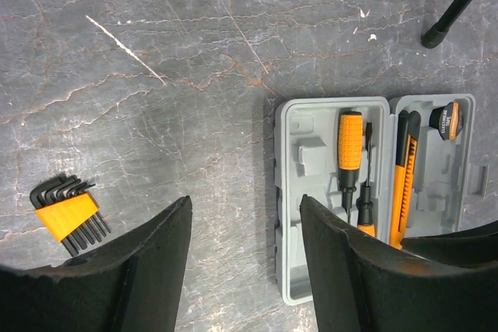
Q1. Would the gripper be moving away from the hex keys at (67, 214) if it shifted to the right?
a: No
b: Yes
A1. b

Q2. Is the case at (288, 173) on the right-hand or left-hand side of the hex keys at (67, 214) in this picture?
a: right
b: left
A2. a

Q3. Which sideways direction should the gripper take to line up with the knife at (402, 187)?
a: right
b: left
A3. a

